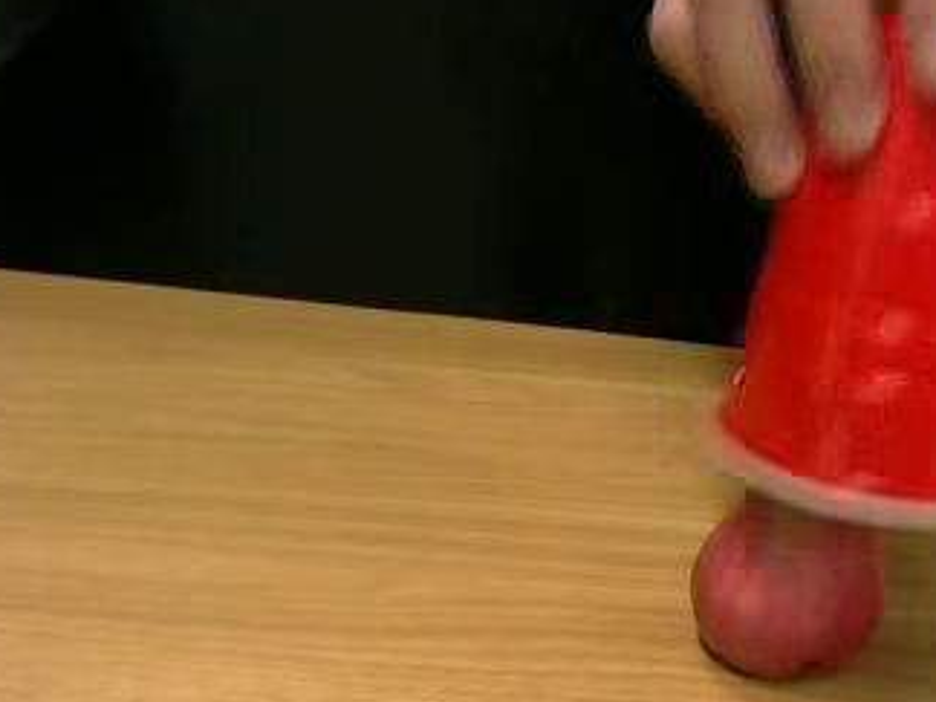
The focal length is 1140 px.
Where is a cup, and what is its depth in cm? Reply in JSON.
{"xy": [902, 327], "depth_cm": 27.5}
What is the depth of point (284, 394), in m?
0.505
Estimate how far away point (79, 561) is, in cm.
38.1
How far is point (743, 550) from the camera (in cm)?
35.1
